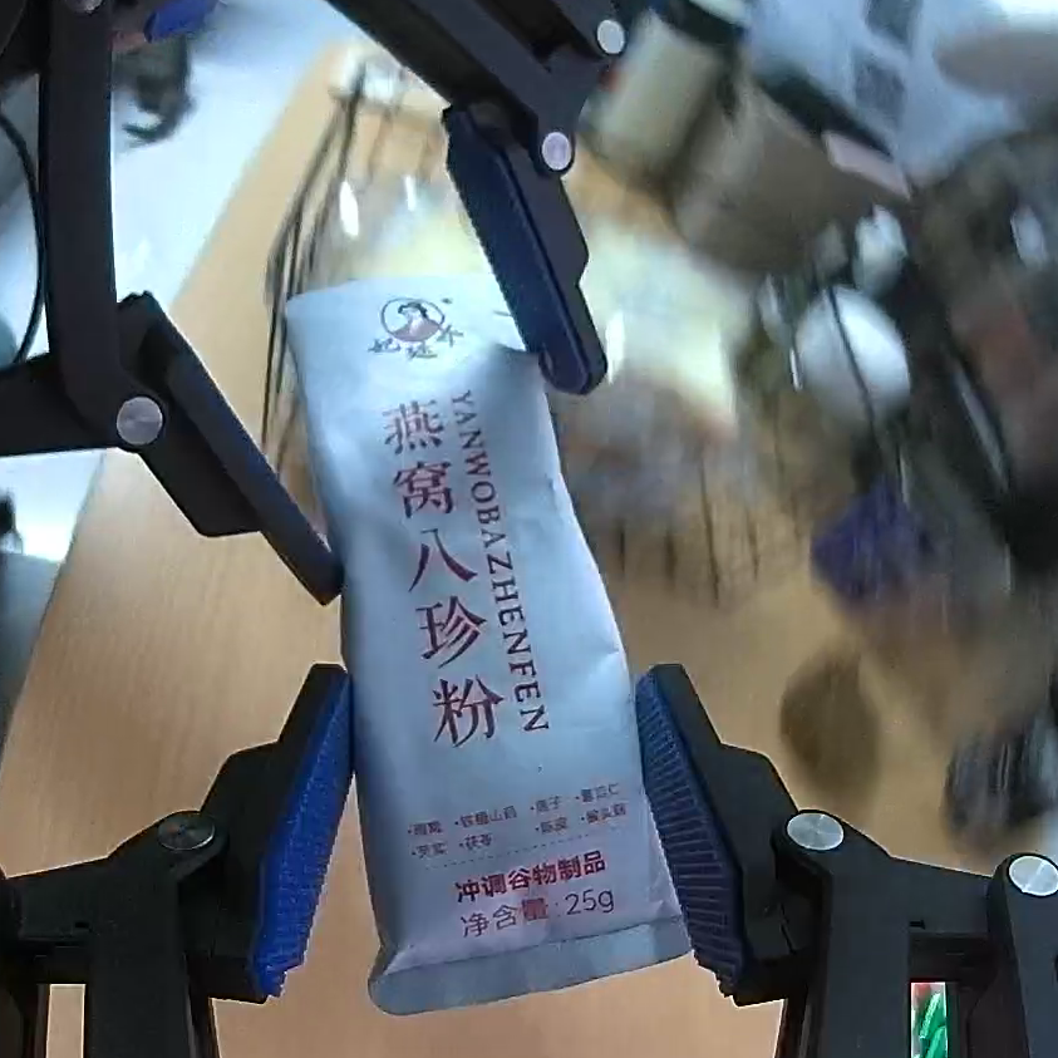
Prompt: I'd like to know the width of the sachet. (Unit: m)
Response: 0.049

